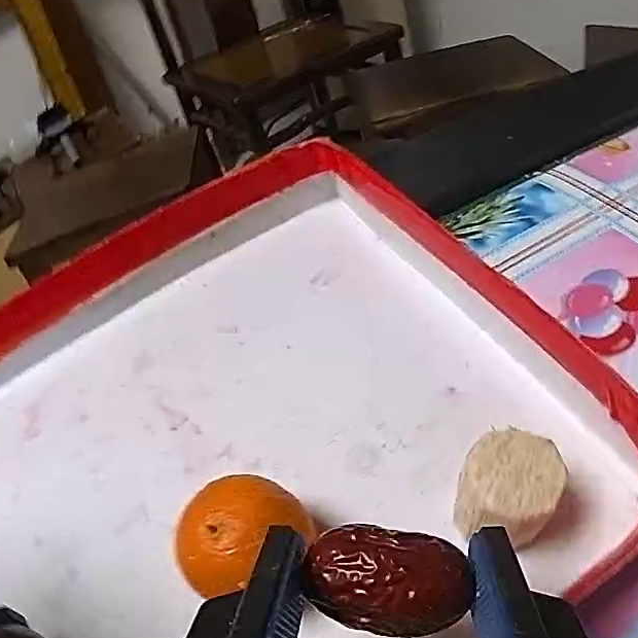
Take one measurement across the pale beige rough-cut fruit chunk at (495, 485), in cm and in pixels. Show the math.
Physical span ≈ 2.7 cm
Edges: (458, 478), (564, 498)
Span in the image = √((564 − 458)² + (498 − 478)²) = 108 px
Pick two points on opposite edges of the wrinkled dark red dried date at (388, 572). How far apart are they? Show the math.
Physical span ≈ 2.1 cm
Edges: (379, 635), (395, 530)
Span in the image = √((395 − 379)² + (635 − 530)²) = 106 px
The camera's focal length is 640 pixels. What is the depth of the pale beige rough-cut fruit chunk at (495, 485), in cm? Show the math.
Depth = focal length × physical span ÷ span in the image = 640 × 2.7 ÷ 108 = 16.0 cm
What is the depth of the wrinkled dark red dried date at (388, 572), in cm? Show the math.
Depth = focal length × physical span ÷ span in the image = 640 × 2.1 ÷ 106 = 12.7 cm
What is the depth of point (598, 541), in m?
0.162
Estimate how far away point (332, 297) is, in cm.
23.7
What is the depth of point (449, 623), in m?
0.120
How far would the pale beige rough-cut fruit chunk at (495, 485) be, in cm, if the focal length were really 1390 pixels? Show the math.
Depth = focal length × physical span ÷ span in the image = 1390 × 2.7 ÷ 108 = 34.8 cm
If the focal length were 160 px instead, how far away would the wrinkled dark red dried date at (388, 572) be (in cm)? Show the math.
Depth = focal length × physical span ÷ span in the image = 160 × 2.1 ÷ 106 = 3.2 cm
